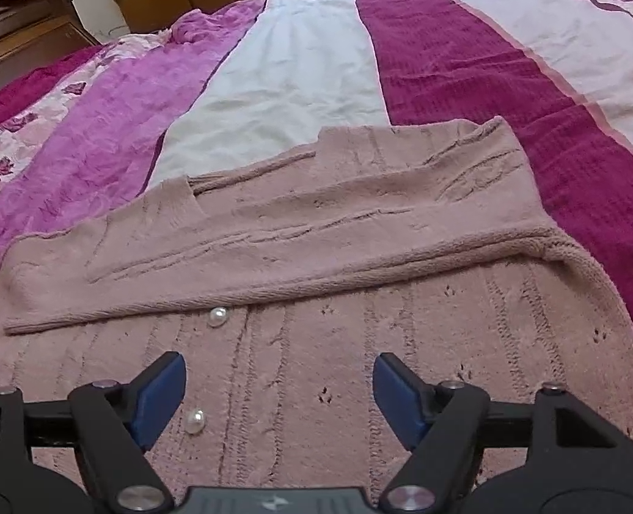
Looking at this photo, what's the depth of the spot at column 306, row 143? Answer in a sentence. The spot at column 306, row 143 appears at a camera distance of 0.441 m.
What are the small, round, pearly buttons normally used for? They are used to fasten a piece of clothing.
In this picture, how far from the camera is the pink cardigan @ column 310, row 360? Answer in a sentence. The photo places the pink cardigan @ column 310, row 360 at a depth of 0.229 m.
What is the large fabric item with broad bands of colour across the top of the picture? It is a bedspread or similar bed cover.
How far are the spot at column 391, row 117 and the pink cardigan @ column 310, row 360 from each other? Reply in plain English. Straight-line distance, the spot at column 391, row 117 to the pink cardigan @ column 310, row 360: 0.300 m.
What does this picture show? A partly folded pink knitted cardigan lies on a bedspread with purple, white and magenta stripes, with a robot gripper's two fingers in front of it.
